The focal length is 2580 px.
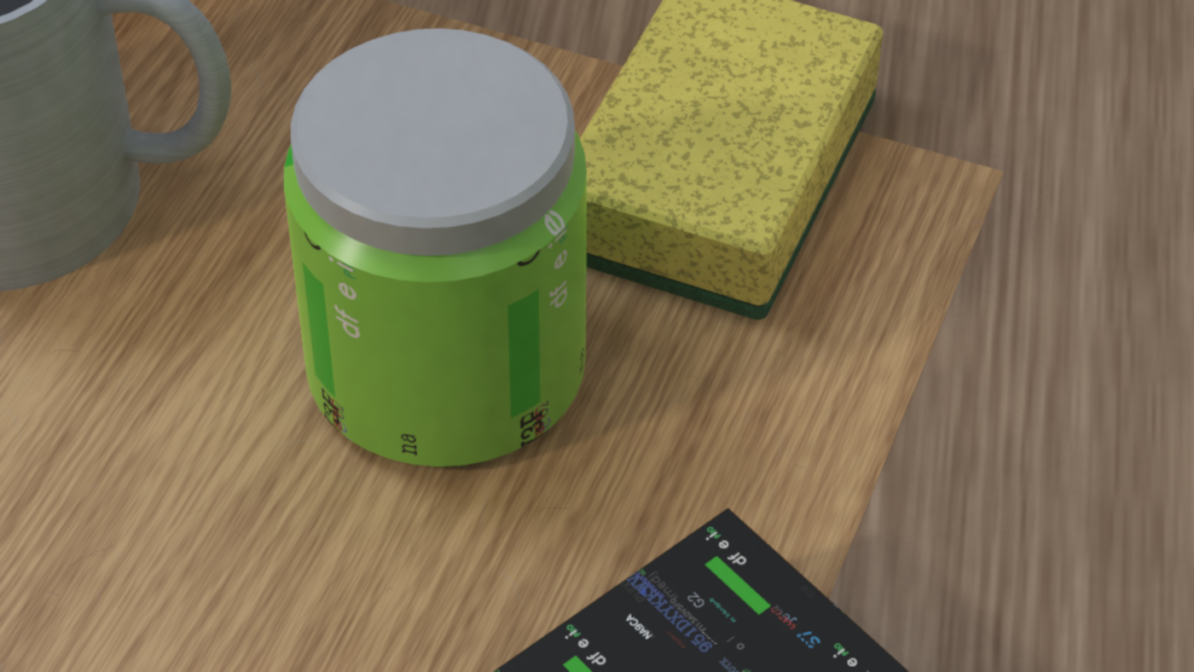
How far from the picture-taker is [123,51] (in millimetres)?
903

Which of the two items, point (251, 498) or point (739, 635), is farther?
point (251, 498)

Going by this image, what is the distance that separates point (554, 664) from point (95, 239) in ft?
0.78

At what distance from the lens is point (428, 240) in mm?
706

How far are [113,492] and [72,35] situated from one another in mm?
138

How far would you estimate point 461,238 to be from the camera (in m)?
0.71

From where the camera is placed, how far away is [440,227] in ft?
2.30

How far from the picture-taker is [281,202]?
0.85 meters

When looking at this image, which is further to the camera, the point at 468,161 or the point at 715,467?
the point at 715,467

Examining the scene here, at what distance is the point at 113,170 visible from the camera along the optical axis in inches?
32.55

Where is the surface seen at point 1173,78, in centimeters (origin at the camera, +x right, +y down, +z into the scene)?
(20.1, -9.0, 89.8)

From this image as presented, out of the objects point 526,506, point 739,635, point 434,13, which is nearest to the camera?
point 739,635

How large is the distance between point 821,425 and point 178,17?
0.23 meters

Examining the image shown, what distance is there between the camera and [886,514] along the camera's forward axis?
0.77 metres

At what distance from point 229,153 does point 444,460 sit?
0.520 feet

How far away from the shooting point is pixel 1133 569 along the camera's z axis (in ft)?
2.50

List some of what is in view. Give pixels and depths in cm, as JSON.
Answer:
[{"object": "sponge", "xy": [724, 146], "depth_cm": 82.6}]

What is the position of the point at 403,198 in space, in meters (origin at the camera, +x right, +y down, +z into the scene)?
(-0.053, -0.038, 0.707)
